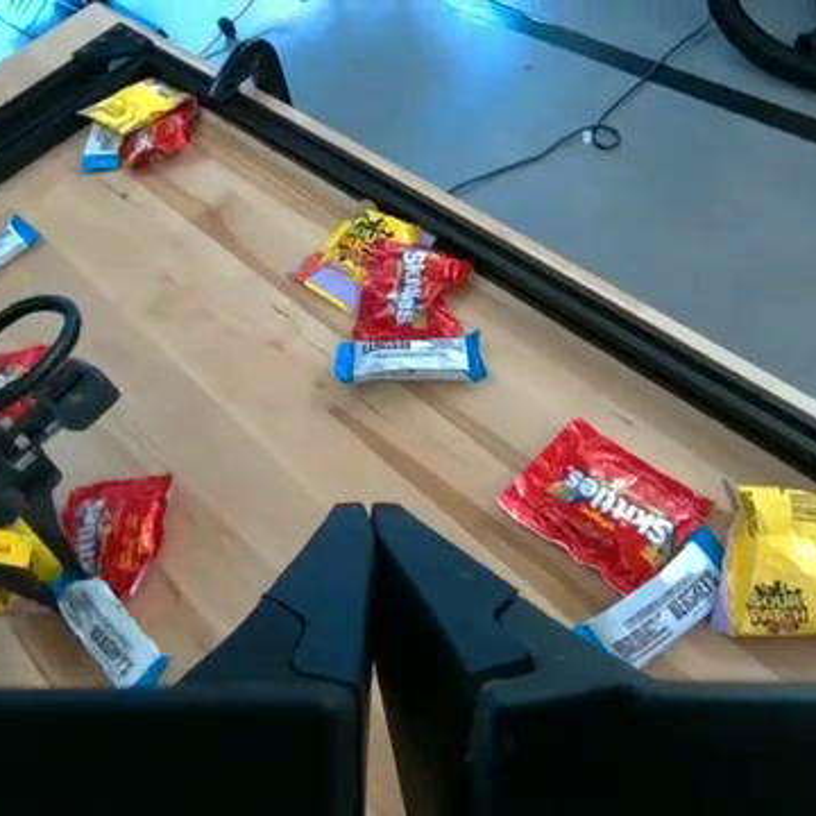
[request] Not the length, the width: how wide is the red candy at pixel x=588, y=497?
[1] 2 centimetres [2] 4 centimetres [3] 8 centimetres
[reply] 3
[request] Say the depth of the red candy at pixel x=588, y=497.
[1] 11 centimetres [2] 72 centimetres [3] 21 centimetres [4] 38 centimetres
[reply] 4
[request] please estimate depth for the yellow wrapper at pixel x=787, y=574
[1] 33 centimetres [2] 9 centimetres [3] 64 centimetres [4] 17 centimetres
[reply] 1
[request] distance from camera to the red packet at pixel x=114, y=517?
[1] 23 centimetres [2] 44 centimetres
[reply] 2
